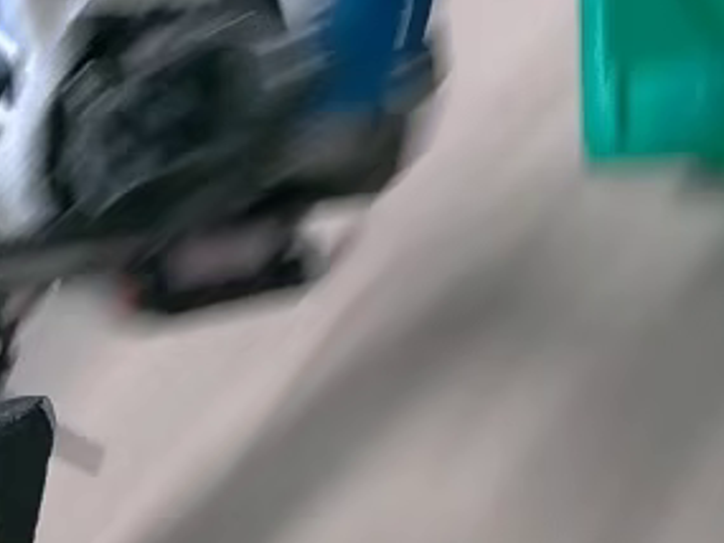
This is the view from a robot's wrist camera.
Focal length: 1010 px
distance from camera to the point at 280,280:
23 cm
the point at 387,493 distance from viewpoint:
27 cm
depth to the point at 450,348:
31 cm
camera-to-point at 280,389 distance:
36 cm
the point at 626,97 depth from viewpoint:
28 cm
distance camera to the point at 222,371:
41 cm
